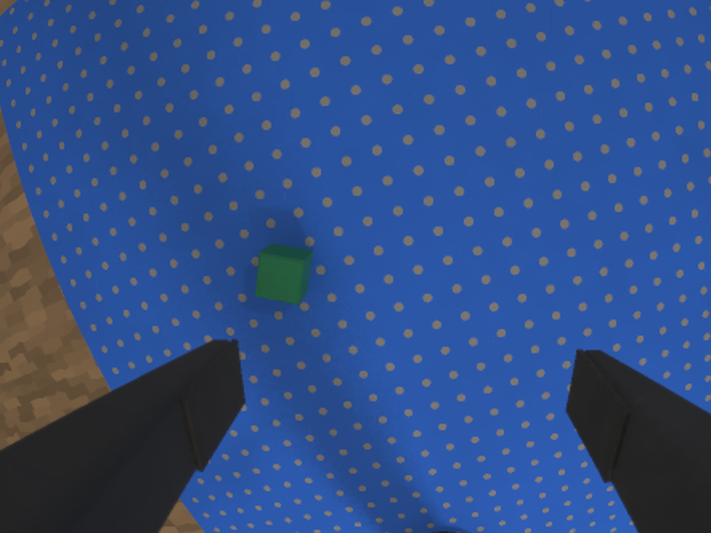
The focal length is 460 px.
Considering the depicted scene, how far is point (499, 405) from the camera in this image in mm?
312

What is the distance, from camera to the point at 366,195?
0.937 ft

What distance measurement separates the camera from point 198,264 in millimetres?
311

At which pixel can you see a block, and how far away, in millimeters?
[283,273], 275 millimeters

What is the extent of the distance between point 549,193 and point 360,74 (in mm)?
138

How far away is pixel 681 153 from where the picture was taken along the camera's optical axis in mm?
251

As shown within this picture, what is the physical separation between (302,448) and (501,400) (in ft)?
0.515

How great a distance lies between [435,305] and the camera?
29.9 centimetres

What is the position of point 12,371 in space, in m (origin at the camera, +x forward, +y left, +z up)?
(1.481, 1.389, -0.381)

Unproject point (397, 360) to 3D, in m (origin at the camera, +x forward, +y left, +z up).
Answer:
(0.312, -0.028, -0.064)

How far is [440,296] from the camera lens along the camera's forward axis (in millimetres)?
297

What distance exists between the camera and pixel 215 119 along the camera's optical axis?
11.18 inches

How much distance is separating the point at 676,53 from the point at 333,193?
24.9 centimetres

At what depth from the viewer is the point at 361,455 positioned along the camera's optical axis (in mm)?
336
